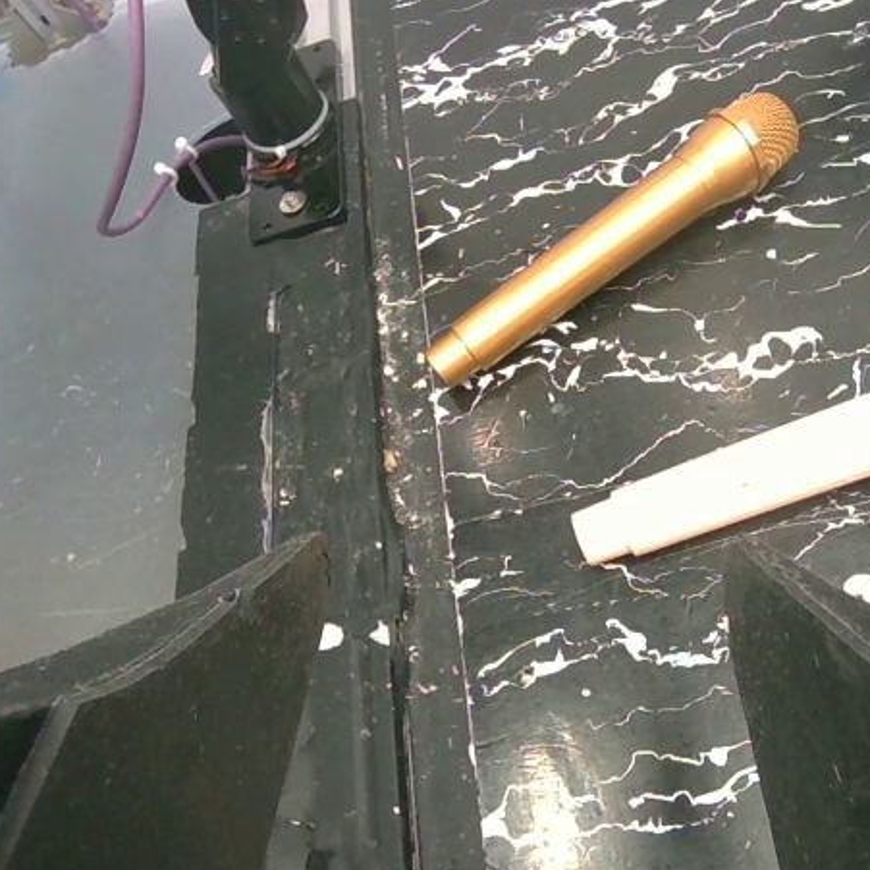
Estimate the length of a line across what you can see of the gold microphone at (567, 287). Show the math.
Real size ≈ 23.1 cm
Edges: (449, 385), (788, 108)
Size in the image = √((788 - 449)² + (385 - 108)²) = 438 px
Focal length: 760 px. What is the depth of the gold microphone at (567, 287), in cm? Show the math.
Depth = focal length · real size / size in the image = 760 · 23.1 / 438 = 40.1 cm
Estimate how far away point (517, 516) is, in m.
0.37
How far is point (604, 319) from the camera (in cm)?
41.3
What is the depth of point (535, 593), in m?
0.35
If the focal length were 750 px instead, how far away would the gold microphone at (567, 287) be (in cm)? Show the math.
Depth = focal length · real size / size in the image = 750 · 23.1 / 438 = 39.6 cm
